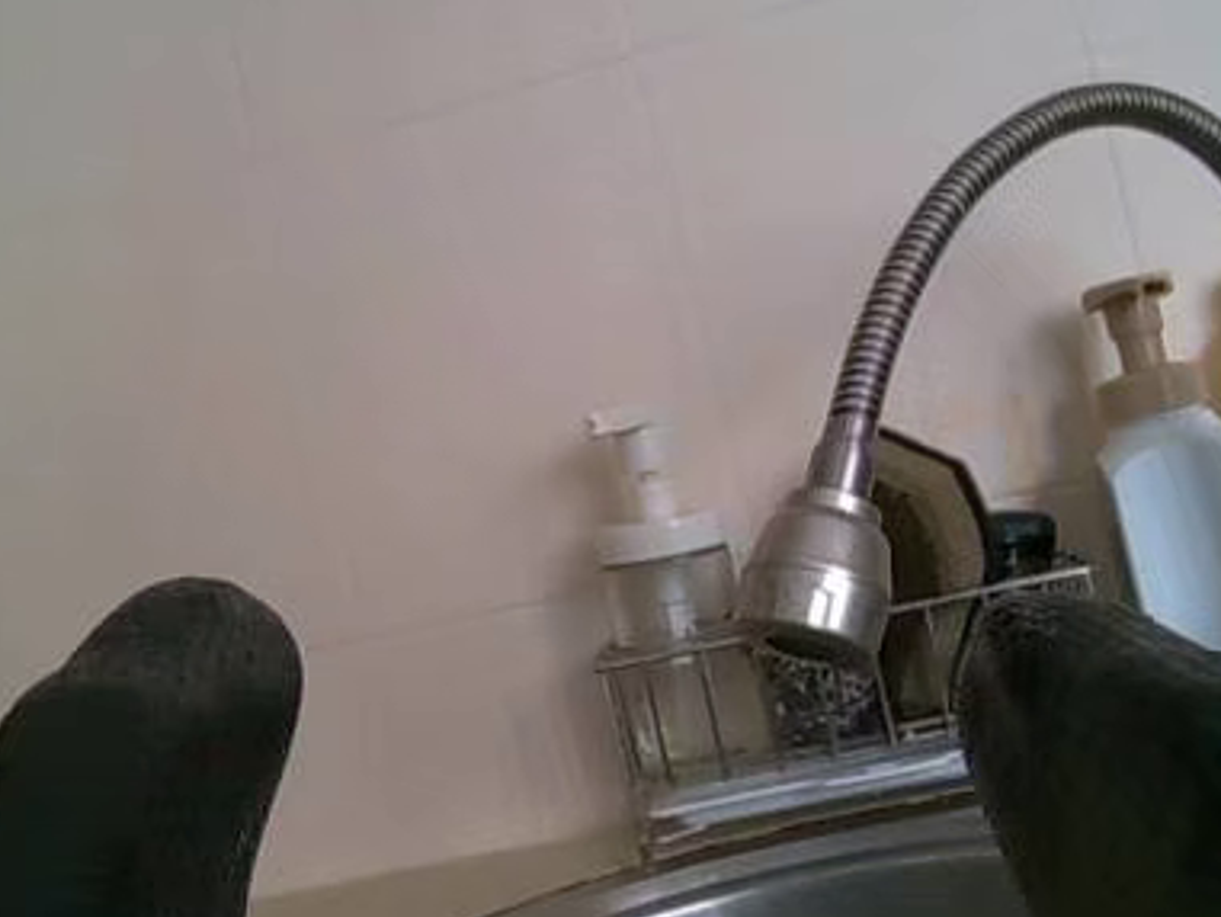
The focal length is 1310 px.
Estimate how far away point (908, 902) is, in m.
0.470
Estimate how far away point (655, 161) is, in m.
0.589
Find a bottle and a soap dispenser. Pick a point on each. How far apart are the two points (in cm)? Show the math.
Bottle: pixel (1184, 466), depth ≈ 48.9 cm
Soap dispenser: pixel (661, 553), depth ≈ 53.3 cm
Gap across the image ≈ 19.7 cm
Depth gap = 53.3 − 48.9 = 4.4 cm
Total distance = √(gap across the image² + depth gap²) = √(19.7² + 4.4²) = 20.2 cm
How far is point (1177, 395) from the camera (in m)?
0.502
